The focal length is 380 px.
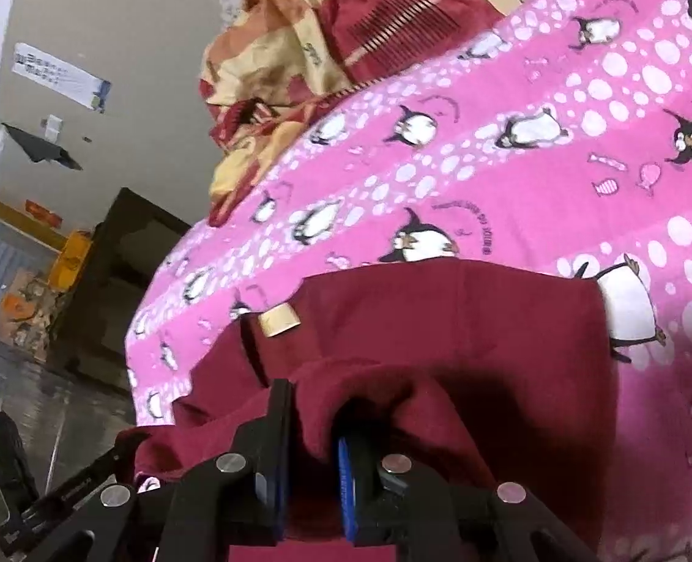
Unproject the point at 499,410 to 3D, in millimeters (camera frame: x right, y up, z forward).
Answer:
(72, -59, 157)

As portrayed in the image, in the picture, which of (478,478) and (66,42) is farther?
(66,42)

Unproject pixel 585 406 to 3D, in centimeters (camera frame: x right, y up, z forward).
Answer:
(10.5, -5.2, 13.2)

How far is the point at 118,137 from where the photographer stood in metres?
1.360

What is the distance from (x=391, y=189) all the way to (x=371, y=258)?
0.068 meters

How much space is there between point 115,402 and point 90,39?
2150mm

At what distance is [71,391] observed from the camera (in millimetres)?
1858

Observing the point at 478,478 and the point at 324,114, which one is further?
the point at 324,114

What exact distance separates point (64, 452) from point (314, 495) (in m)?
2.535

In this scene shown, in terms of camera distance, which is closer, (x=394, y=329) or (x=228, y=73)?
(x=394, y=329)

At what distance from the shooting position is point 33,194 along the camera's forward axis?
164.7 cm

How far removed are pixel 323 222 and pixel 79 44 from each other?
1435mm

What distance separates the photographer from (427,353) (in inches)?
7.78

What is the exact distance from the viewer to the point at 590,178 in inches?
6.46

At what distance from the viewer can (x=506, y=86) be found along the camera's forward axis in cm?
25.0

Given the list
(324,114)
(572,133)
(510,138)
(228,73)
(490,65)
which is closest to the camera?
(572,133)

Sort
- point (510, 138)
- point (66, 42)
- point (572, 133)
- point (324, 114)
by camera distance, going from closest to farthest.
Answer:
point (572, 133)
point (510, 138)
point (324, 114)
point (66, 42)

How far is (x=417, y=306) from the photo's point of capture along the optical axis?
203mm

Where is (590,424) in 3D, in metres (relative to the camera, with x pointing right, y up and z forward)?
(0.108, -0.060, 0.129)

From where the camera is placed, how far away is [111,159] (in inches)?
57.78

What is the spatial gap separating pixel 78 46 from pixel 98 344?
127.4 centimetres

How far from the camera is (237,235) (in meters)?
0.427

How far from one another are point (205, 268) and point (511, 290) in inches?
14.53
